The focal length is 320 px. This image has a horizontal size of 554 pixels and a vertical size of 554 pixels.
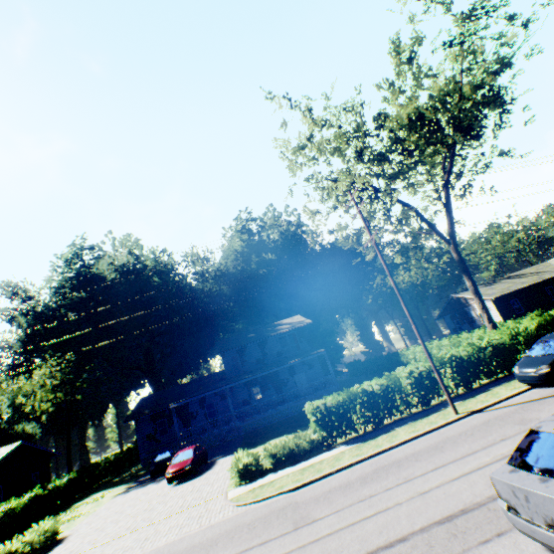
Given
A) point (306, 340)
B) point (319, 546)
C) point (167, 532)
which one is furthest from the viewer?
point (306, 340)

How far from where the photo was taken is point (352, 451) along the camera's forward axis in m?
14.3

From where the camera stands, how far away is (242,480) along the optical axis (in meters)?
15.5

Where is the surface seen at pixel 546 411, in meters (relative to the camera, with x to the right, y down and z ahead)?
(9.23, 4.60, 11.02)

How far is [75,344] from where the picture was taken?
45.2 meters

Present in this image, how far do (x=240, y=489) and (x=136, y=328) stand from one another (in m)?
41.4

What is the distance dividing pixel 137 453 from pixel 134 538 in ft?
139

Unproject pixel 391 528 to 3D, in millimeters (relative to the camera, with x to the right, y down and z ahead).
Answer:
(2642, 5809, 7593)

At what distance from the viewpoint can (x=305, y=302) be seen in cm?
5630

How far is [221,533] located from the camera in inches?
428

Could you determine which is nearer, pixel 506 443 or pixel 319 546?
pixel 319 546

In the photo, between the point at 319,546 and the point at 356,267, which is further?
the point at 356,267

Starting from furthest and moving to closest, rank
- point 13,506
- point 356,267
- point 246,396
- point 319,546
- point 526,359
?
1. point 356,267
2. point 246,396
3. point 13,506
4. point 526,359
5. point 319,546

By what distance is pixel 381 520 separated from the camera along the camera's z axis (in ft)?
26.5

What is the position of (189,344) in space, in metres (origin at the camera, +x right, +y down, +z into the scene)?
(-14.72, 11.37, 54.23)

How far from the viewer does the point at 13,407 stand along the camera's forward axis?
210ft

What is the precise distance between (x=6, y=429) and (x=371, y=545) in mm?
69720

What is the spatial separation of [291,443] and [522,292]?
34.8 metres

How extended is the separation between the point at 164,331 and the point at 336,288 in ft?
103

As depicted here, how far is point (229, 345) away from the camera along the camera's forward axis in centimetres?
3676

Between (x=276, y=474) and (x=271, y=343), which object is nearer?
(x=276, y=474)

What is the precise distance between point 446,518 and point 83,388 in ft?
272

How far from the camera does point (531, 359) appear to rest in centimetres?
1439
